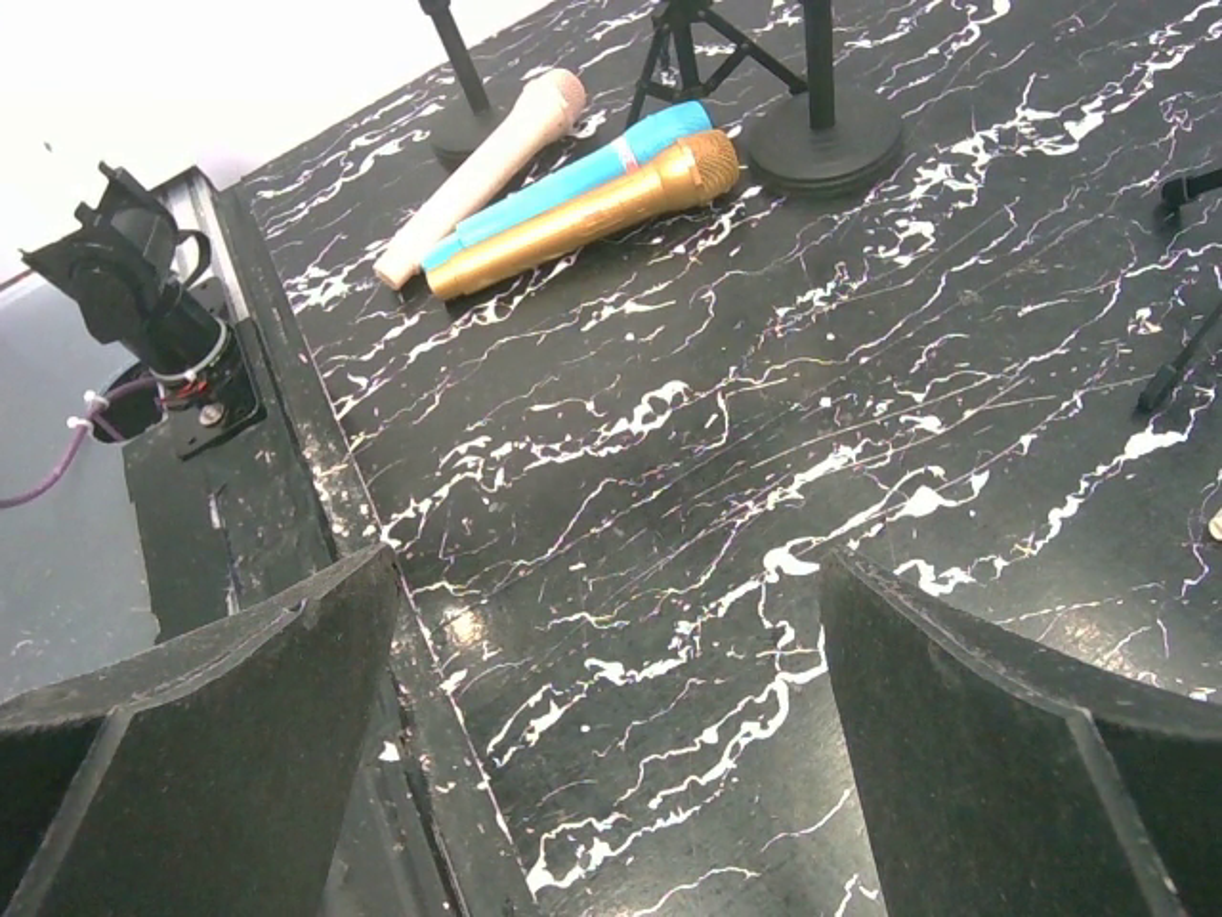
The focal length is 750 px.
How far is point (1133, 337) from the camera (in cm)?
39.2
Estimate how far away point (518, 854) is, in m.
0.334
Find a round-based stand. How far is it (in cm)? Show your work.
Location: (837, 161)
Edge pixels: (749, 163), (901, 125)
Apparent span = √((901 − 749)² + (163 − 125)²) = 157 px
True span ≈ 10.5 cm
Distance from the camera = focal length × true span / apparent span = 750 × 10.5 / 157 = 50.2 cm
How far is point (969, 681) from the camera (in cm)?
8.6
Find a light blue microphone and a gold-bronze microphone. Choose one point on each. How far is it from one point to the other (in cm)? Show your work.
Light blue microphone: pixel (655, 132), depth ≈ 53.7 cm
Gold-bronze microphone: pixel (694, 170), depth ≈ 50.5 cm
Offset in the image plane ≈ 4.7 cm
Depth offset = 53.7 − 50.5 = 3.2 cm
Straight-line distance = √(offset in the image plane² + depth offset²) = √(4.7² + 3.2²) = 5.7 cm
